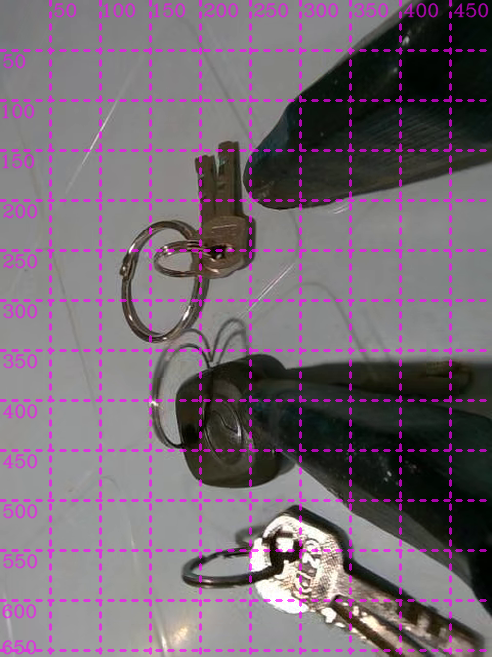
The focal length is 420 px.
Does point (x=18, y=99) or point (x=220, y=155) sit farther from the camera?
Point (x=18, y=99)
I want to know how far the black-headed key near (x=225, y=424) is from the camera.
About 0.110 m
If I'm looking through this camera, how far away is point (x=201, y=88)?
About 0.137 m
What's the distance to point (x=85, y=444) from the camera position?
About 0.165 m
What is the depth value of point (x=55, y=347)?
About 0.183 m
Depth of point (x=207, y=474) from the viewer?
About 0.114 m
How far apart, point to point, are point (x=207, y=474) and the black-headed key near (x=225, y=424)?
About 0.016 m
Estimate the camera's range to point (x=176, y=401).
About 0.125 m
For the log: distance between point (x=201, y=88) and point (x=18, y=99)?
About 0.146 m
